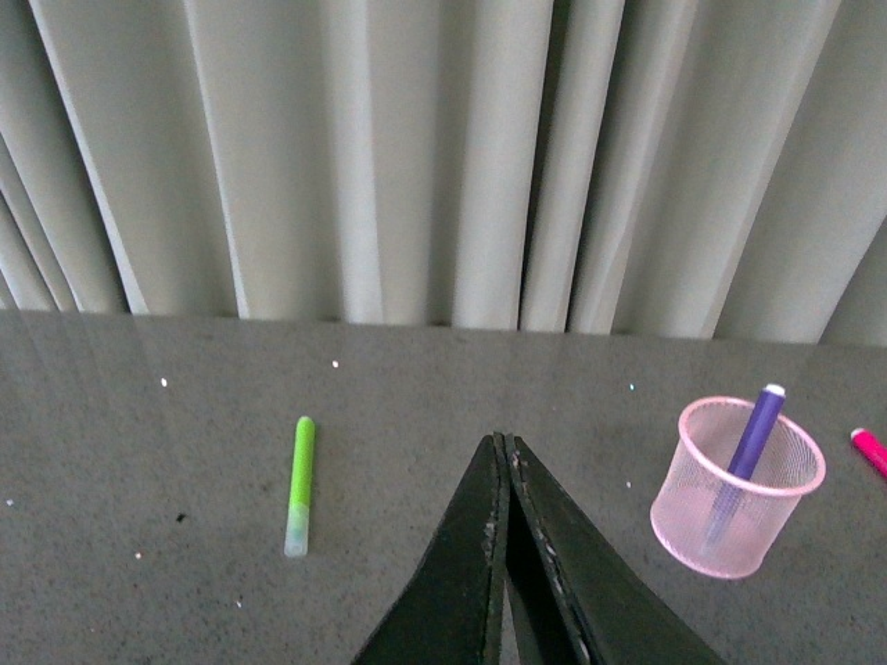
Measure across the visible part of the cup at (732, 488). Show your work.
Actual size ≈ 8.2 cm
Edge pixels: (677, 447), (782, 525)
Size in pixels = √((782 - 677)² + (525 - 447)²) = 131 px
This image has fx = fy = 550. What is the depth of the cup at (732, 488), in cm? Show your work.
Depth = focal length · actual size / size in pixels = 550 · 8.2 / 131 = 34.4 cm
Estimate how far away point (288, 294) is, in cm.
65.7
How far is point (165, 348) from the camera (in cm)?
59.5
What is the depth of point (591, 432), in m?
0.515
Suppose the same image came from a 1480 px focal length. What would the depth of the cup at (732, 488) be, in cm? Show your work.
Depth = focal length · actual size / size in pixels = 1480 · 8.2 / 131 = 92.6 cm
